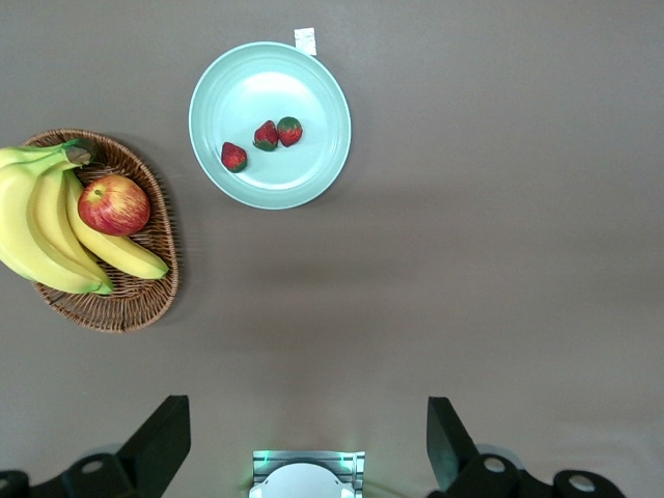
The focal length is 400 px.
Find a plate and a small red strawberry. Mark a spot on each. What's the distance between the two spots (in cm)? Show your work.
Plate: pixel (261, 82), depth ≈ 49.3 cm
Small red strawberry: pixel (288, 129), depth ≈ 49.3 cm
Offset in the image plane ≈ 6.7 cm
Depth offset = 49.3 − 49.3 = 0.0 cm
Straight-line distance = √(offset in the image plane² + depth offset²) = √(6.7² + 0.0²) = 6.7 cm
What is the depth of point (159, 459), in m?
0.124
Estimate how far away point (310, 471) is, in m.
0.687
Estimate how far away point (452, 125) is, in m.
0.519
